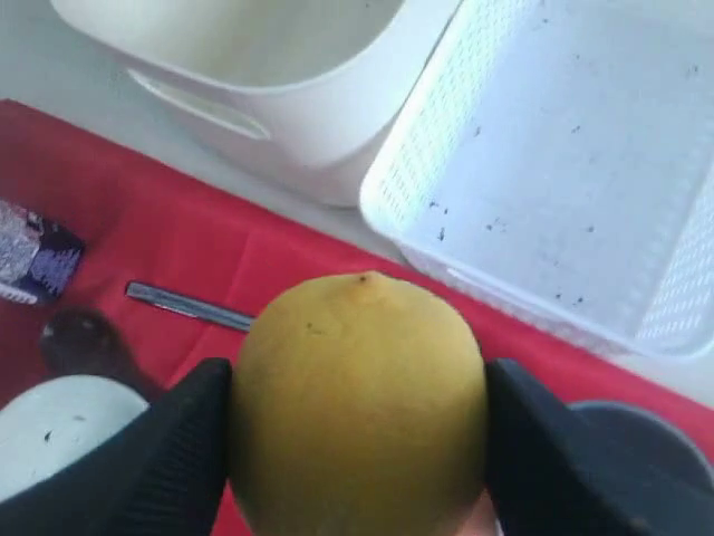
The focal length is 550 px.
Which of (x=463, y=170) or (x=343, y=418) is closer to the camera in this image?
(x=343, y=418)

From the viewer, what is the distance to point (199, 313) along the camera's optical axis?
1.091 ft

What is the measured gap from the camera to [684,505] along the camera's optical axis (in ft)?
0.220

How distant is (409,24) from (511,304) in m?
0.127

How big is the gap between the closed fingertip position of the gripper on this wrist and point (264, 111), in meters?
0.134

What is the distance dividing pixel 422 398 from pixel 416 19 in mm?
167

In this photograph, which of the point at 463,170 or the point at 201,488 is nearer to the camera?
the point at 201,488

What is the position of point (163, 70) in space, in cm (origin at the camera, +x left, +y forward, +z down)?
(7.7, 22.3, -7.0)

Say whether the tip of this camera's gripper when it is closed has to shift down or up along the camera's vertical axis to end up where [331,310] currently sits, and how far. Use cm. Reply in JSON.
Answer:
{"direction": "up", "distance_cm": 1.9}

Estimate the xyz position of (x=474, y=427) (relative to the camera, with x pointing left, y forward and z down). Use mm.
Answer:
(-22, 103, 34)

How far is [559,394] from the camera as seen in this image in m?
0.275

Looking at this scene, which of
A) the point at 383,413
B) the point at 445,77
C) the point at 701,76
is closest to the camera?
the point at 383,413

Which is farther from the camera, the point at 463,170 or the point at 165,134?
the point at 165,134

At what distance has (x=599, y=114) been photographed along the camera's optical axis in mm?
320

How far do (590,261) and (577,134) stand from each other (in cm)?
7.6

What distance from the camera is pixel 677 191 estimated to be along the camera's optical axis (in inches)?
11.73

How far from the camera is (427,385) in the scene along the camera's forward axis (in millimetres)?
100

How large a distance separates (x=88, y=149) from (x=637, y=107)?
1.141 ft

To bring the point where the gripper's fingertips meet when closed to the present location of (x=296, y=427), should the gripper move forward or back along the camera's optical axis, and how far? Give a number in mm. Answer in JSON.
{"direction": "back", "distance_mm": 22}

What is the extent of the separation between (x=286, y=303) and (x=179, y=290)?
0.243 metres

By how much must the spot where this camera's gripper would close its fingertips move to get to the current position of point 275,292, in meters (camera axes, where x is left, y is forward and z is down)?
(0.047, 0.203, -0.005)

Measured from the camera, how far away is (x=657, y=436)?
20.1cm

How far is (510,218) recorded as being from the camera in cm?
31.3

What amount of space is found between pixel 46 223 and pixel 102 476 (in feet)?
1.041

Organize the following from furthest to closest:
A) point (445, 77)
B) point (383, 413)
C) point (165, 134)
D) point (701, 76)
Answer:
point (165, 134)
point (701, 76)
point (445, 77)
point (383, 413)

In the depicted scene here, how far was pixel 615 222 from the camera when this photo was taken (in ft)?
0.985

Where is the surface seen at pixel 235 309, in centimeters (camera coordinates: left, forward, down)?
(7.1, 32.8, 3.8)
